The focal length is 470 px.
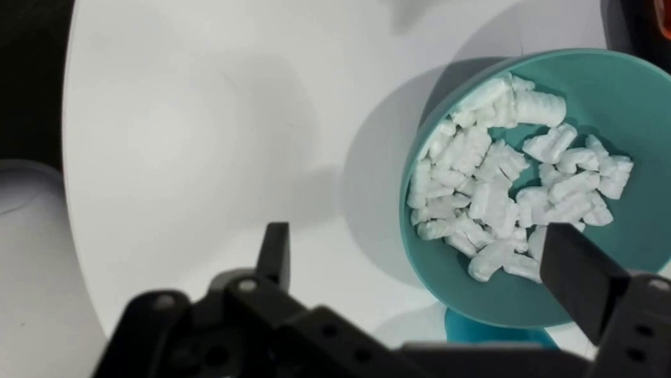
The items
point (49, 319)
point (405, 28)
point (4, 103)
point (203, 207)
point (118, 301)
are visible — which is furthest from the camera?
point (4, 103)

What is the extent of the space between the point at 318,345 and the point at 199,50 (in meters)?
0.24

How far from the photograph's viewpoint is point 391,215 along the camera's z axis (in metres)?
0.34

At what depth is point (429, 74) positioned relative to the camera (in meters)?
0.30

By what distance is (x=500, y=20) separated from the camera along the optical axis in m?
0.28

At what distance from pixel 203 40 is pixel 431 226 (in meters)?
0.18

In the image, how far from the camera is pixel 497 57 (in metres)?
0.29

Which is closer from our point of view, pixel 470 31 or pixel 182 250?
pixel 470 31

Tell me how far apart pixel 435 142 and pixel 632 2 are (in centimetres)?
13.2

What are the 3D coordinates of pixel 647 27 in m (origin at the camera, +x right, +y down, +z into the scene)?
(0.175, -0.090, 0.267)

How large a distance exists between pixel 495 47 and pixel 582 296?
0.20m

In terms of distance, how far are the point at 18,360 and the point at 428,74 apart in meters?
0.79

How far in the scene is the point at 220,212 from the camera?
1.088ft

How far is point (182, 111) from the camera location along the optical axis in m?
0.30

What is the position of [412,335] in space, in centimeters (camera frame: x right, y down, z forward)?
(6.2, 11.9, 38.5)

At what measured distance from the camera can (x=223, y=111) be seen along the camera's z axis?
30.1 centimetres

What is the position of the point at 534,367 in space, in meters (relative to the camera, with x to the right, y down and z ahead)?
(0.038, 0.034, 0.091)

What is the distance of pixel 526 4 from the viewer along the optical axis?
28.0 centimetres

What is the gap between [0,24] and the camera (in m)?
0.96

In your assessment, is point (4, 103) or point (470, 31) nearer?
point (470, 31)

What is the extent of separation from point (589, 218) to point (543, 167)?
0.154 ft

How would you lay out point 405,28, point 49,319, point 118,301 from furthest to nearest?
point 49,319 → point 118,301 → point 405,28
